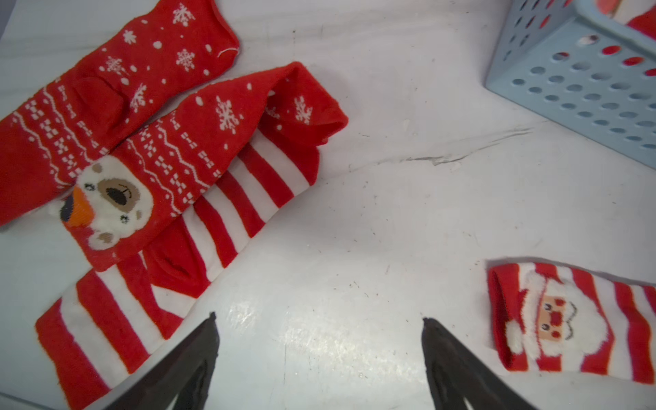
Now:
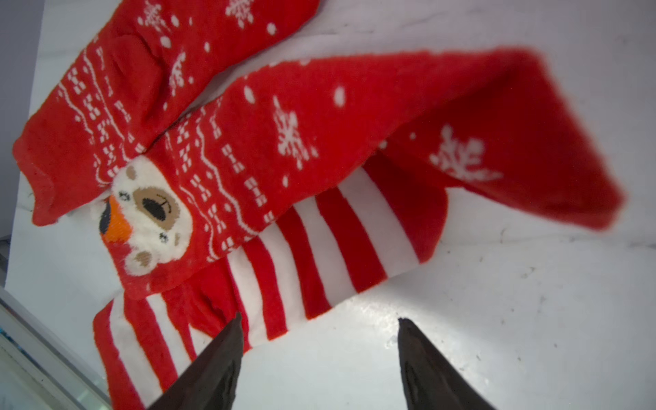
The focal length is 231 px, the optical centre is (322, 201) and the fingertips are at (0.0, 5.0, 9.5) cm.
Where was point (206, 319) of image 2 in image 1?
[167, 275]
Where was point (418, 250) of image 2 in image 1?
[307, 177]
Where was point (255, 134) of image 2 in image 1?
[204, 122]
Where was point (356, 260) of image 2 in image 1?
[274, 190]
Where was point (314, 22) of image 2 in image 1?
[231, 70]
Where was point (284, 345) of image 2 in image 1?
[237, 265]
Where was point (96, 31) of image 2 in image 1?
[59, 75]
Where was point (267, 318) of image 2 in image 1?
[221, 253]
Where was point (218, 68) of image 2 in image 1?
[171, 93]
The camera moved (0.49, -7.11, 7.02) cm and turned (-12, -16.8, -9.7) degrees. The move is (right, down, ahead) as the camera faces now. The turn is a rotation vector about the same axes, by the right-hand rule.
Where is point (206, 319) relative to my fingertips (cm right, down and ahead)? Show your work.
Same point in image 1: (167, 275)
Lens distortion: small
Without the rotation = (167, 275) rotated by (12, 16.8, 9.7) degrees = (250, 201)
Shift in y = 201 - 319 = -118 px
Pixels from centre = 201 - 201 = 0 px
Depth = (focal length * move down - pixels from centre * move ahead) / shift = (231 * (-7.11) - 0 * 7.02) / (-118) = (-1642.41 - 0) / (-118) = -1642.41 / (-118) = 13.9 cm
Right of the camera ≈ -7.0 cm
Down from the camera ≈ 6.6 cm
Offset = (right, down, depth) - fingertips = (-7.0, 6.6, 13.9) - (0.0, 5.0, 9.5) = (-7.0, 1.6, 4.4) cm
Is that point where the fingertips would close? no
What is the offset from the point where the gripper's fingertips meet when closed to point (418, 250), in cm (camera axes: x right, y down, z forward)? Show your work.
Same point in image 1: (307, 177)
Lens distortion: small
Without the rotation = (307, 177) rotated by (12, 16.8, 9.7) degrees = (386, 128)
Shift in y = 128 - 250 = -122 px
Pixels from centre = 128 - 201 = -73 px
Depth = (focal length * move down - pixels from centre * move ahead) / shift = (231 * (-7.11) - (-73) * 7.02) / (-122) = (-1642.41 - (-512.46)) / (-122) = -1129.95 / (-122) = 9.3 cm
Right of the camera ≈ 3.8 cm
Down from the camera ≈ 1.8 cm
Offset = (right, down, depth) - fingertips = (3.8, 1.8, 9.3) - (0.0, 5.0, 9.5) = (3.8, -3.2, -0.2) cm
Is that point where the fingertips would close? no
